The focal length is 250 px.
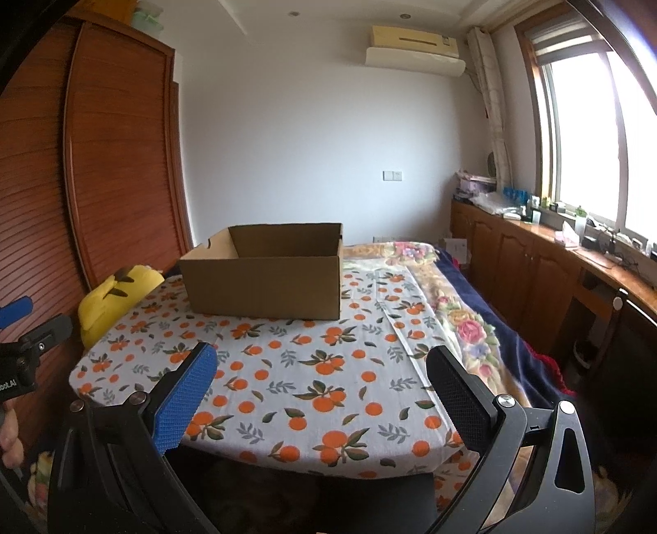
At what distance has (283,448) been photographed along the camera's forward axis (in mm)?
223

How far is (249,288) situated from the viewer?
1.424ft

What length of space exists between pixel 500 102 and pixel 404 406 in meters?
2.322

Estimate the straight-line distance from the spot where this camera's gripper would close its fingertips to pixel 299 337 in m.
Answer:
0.292

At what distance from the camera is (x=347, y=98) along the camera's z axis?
5.899ft

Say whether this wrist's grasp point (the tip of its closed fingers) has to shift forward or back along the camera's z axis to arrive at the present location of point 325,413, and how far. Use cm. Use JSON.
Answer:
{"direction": "forward", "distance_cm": 14.1}

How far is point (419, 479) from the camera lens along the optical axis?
0.204m

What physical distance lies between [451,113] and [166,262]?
2529 millimetres

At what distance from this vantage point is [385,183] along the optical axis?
209.5cm

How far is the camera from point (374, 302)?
19.75 inches

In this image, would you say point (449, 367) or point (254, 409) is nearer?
point (449, 367)

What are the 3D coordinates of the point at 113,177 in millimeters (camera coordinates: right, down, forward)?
(-862, -391, 727)

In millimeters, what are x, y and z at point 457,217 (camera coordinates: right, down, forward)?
(1226, -489, 2028)

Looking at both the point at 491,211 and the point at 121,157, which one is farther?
the point at 491,211

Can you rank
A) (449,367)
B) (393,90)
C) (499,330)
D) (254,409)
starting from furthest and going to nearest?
(393,90) → (499,330) → (254,409) → (449,367)

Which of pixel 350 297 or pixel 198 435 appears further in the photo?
pixel 350 297

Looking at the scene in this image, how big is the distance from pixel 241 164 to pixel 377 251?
1.484 meters

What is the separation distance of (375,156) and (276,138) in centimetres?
87.6

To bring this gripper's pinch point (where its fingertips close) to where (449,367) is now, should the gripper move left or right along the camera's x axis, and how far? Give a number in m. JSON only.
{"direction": "right", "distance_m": 0.050}

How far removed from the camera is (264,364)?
13.85 inches

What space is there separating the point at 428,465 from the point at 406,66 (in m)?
2.499

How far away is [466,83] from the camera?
1.604 metres

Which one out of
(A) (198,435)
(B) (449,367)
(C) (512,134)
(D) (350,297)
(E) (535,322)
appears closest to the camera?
(B) (449,367)

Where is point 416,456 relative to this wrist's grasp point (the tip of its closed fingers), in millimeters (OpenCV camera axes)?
(101, 163, 77)

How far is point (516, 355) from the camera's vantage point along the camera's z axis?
588 mm

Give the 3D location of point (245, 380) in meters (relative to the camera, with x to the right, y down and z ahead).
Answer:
(-0.106, 0.152, 0.319)

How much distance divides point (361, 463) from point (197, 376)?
0.219 metres
